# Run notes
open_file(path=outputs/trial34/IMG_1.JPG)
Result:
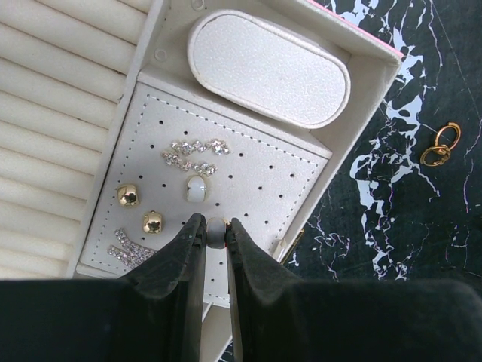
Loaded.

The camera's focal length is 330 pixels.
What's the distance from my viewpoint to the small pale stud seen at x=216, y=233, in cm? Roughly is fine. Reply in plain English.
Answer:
14 cm.
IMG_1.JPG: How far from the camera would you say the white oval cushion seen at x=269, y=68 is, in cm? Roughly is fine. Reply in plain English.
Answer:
The depth is 13 cm.
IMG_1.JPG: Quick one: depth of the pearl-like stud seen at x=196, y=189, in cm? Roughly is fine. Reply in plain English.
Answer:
I'd say 16 cm.
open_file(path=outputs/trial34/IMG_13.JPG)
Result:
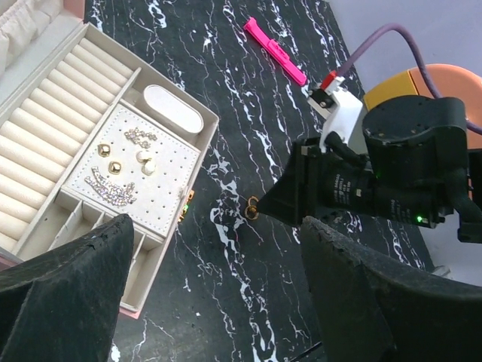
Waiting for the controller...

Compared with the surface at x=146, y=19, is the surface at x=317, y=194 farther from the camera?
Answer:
no
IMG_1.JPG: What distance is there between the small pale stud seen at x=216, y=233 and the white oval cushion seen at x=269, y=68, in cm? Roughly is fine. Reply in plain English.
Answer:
They're about 7 cm apart.
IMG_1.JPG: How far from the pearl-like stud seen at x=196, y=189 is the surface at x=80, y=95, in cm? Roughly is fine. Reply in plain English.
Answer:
~7 cm
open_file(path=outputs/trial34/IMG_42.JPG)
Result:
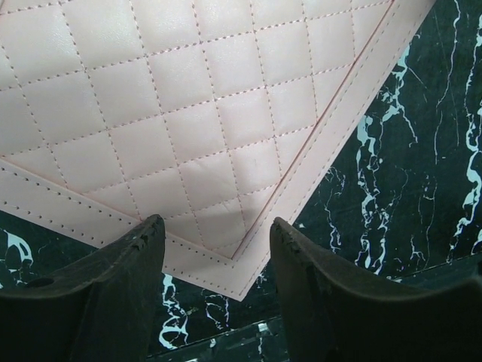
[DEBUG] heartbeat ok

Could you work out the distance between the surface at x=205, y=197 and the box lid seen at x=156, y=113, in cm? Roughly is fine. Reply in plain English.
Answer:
I get 4 cm.
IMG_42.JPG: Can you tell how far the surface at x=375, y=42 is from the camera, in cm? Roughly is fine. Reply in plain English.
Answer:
Roughly 16 cm from the viewpoint.
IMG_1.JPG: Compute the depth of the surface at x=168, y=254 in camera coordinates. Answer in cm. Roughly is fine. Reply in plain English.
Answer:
I'd estimate 9 cm.
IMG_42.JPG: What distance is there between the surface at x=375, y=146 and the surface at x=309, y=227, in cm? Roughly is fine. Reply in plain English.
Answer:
10 cm
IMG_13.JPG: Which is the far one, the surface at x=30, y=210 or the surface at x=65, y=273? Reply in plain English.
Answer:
The surface at x=30, y=210, I'd say.
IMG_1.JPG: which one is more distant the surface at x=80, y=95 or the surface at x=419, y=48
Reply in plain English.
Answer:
The surface at x=419, y=48 lies farther out.
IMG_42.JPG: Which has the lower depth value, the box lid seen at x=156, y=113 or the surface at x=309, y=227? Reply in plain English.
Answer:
The box lid seen at x=156, y=113 is closer to the camera.
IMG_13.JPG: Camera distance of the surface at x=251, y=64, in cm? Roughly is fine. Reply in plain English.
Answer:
I'd say 58 cm.
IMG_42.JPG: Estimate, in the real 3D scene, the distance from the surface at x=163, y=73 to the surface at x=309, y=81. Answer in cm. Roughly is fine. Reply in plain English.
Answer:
About 7 cm apart.
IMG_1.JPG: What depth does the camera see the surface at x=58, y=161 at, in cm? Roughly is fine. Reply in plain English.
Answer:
About 15 cm.
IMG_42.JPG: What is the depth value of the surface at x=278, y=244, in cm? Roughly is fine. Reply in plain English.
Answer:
It's about 12 cm away.
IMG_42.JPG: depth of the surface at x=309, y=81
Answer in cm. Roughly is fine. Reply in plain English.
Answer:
Approximately 15 cm.
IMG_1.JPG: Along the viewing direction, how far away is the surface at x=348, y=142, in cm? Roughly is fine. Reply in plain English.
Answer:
Around 15 cm.
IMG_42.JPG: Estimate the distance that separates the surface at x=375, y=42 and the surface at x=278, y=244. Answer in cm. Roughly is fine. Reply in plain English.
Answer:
Around 11 cm.
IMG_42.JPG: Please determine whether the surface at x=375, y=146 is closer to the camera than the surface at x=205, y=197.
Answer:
no
